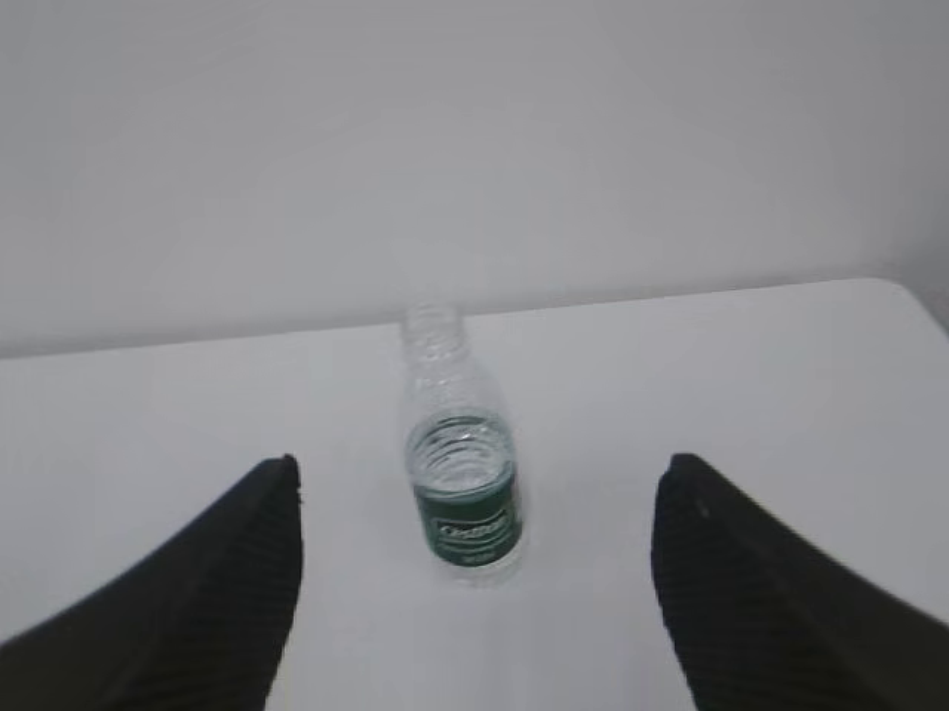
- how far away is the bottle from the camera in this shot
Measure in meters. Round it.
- approximately 0.37 m
